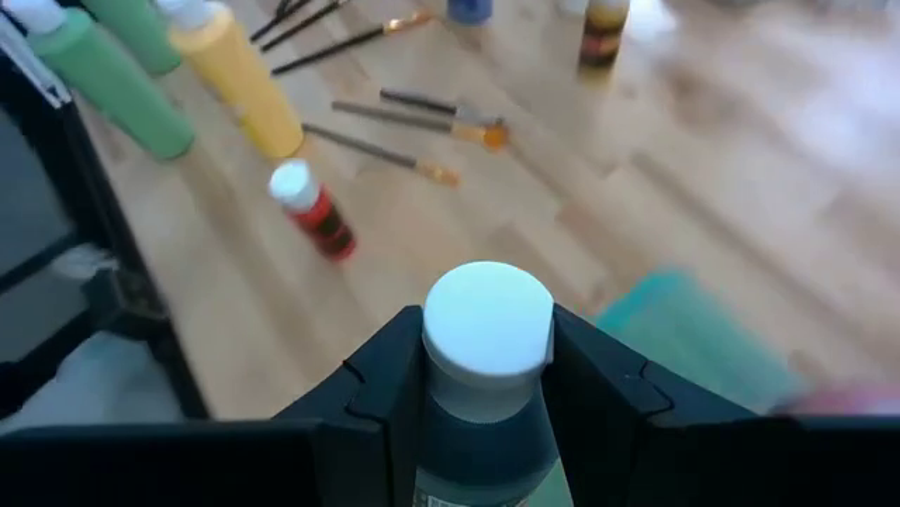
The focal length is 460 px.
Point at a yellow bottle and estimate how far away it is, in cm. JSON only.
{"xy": [207, 35], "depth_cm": 31.9}
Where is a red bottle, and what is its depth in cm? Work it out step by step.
Pixel: (296, 189)
Opposite edges: (297, 223), (330, 199)
Size in pixels = sqrt((330 - 297)**2 + (223 - 199)**2) = 41 px
Physical size ~ 2.8 cm
Depth = focal length * physical size / size in pixels = 460 * 2.8 / 41 = 31.4 cm
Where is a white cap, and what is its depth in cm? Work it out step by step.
Pixel: (488, 302)
Opposite edges: (488, 262), (488, 421)
Size in pixels = 421 - 262 = 159 px
Physical size ~ 3.2 cm
Depth = focal length * physical size / size in pixels = 460 * 3.2 / 159 = 9.3 cm
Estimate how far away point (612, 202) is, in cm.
37.5
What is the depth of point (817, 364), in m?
0.30
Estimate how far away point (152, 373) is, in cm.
36.4
